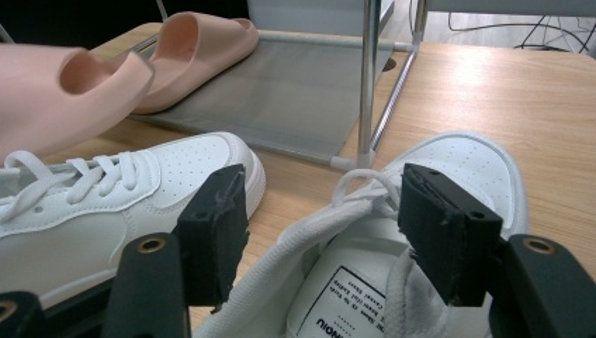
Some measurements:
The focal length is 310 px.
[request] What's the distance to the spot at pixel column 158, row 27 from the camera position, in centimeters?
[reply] About 64 centimeters.
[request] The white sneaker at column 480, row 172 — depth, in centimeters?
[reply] About 19 centimeters.
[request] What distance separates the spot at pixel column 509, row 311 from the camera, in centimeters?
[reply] About 6 centimeters.
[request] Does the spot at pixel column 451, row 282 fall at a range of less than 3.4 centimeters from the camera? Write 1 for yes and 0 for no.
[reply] 0
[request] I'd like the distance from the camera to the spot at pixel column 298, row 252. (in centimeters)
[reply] About 12 centimeters.
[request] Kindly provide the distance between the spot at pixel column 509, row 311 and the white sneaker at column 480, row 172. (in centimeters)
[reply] About 15 centimeters.
